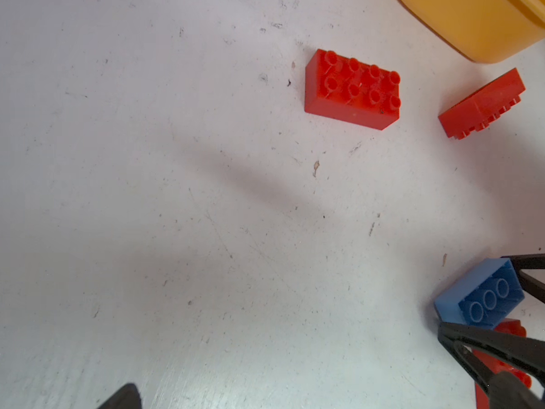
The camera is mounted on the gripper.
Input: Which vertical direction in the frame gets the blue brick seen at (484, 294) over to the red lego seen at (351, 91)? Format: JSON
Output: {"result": "up"}
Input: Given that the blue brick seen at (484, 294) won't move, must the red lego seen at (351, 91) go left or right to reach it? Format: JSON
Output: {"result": "right"}
